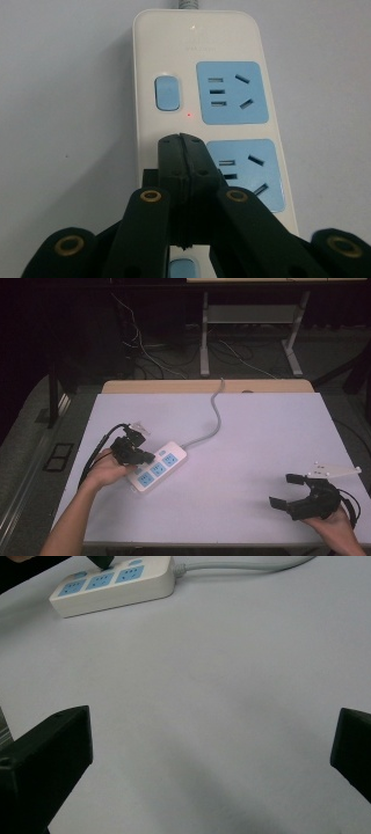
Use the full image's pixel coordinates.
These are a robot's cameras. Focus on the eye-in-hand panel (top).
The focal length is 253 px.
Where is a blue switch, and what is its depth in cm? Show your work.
Pixel: (168, 93)
Edges: (166, 75), (166, 110)
Apparent span = 110 - 75 = 35 px
Actual span ≈ 1.8 cm
Depth = focal length * actual span / apparent span = 253 * 1.8 / 35 = 13.0 cm
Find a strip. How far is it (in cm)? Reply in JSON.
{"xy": [211, 87], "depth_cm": 12.8}
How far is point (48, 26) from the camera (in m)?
0.158
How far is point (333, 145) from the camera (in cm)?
15.8
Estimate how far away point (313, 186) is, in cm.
15.0
